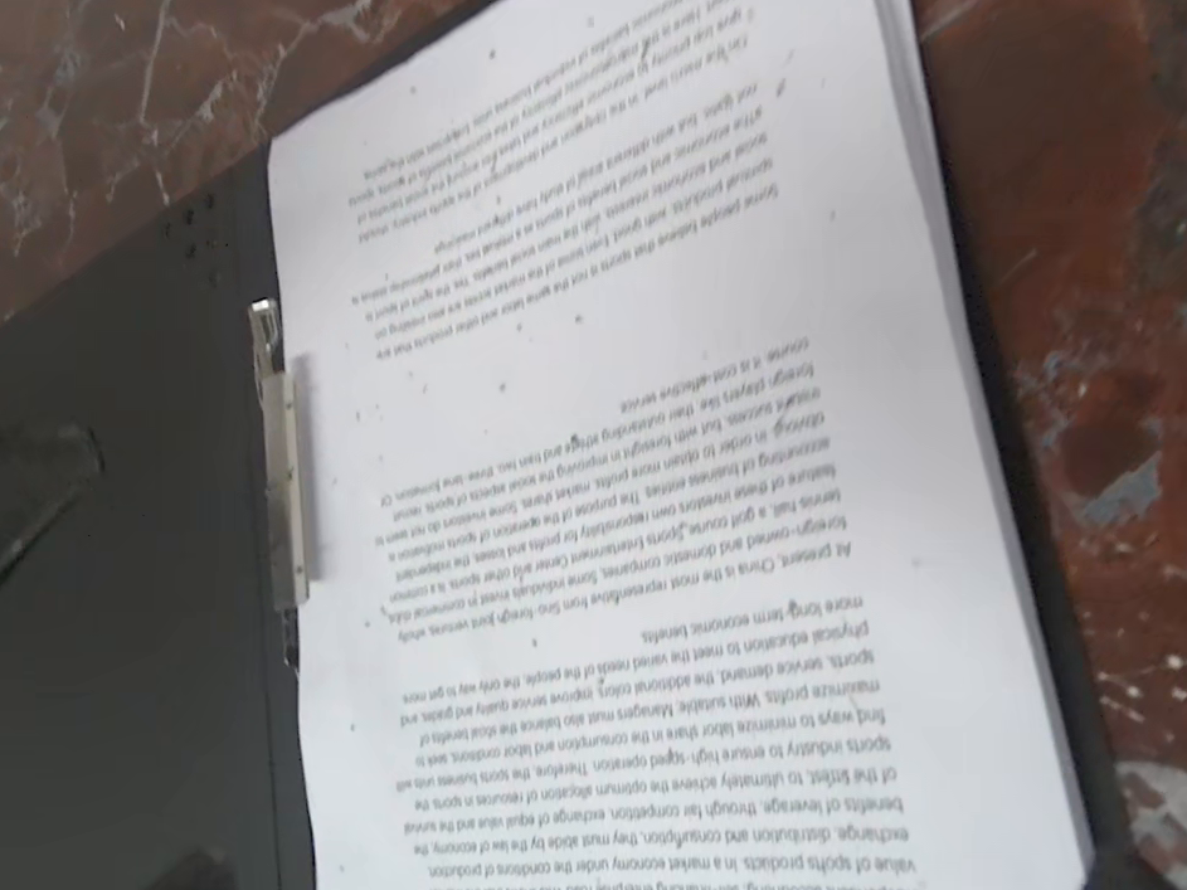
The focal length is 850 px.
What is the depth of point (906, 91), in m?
0.192
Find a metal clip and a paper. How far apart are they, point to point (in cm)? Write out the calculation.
Metal clip: pixel (281, 423), depth ≈ 29.9 cm
Paper: pixel (700, 822), depth ≈ 20.1 cm
Gap in the image plane ≈ 16.5 cm
Depth gap = 29.9 - 20.1 = 9.8 cm
Distance = √(gap in the image plane² + depth gap²) = √(16.5² + 9.8²) = 19.2 cm
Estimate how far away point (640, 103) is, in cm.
23.5
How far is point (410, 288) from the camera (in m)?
0.274
